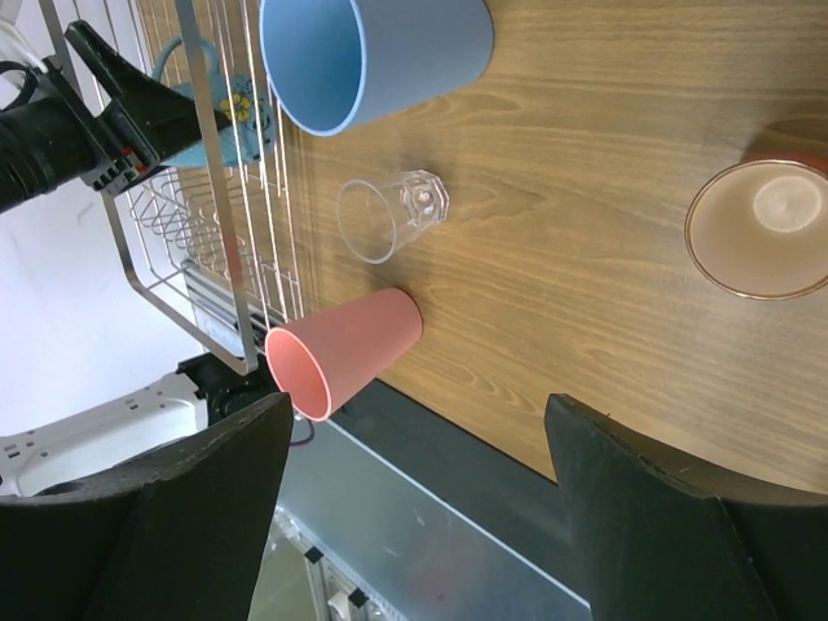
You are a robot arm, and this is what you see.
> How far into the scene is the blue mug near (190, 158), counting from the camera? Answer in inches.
About 17.0 inches from the camera.
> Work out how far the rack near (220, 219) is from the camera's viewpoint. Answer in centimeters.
Looks like 44.2 centimeters.
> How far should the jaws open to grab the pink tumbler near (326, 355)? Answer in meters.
Looks like 0.072 meters.
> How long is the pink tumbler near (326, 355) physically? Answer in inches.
I'd guess 5.6 inches.
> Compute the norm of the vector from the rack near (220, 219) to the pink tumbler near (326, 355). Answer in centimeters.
I get 16.0 centimeters.
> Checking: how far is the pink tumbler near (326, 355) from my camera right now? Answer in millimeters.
The pink tumbler near (326, 355) sits about 399 millimeters away.
